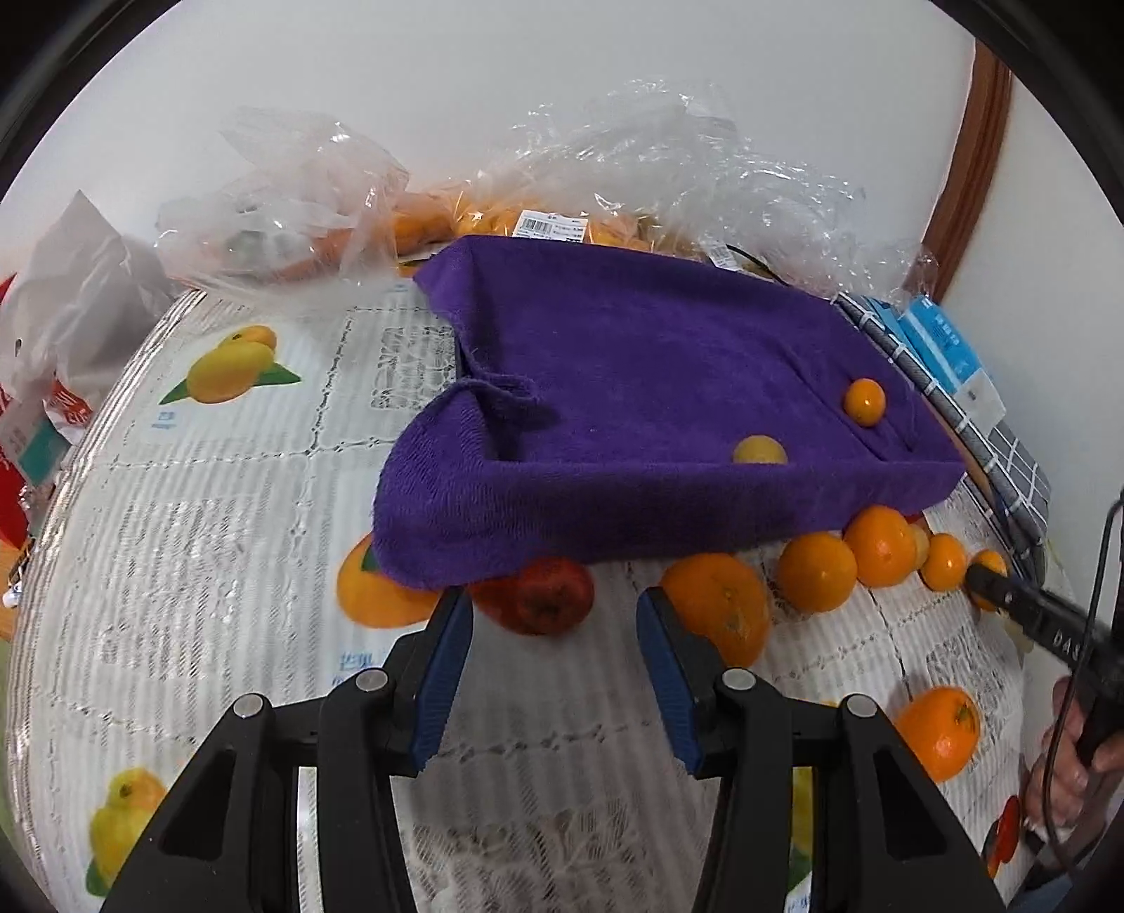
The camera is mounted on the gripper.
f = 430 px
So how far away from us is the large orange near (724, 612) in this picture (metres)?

about 0.11 m

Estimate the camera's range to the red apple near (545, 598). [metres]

about 0.13 m

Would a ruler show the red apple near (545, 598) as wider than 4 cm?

nope

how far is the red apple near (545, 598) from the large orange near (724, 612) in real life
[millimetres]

about 53 mm

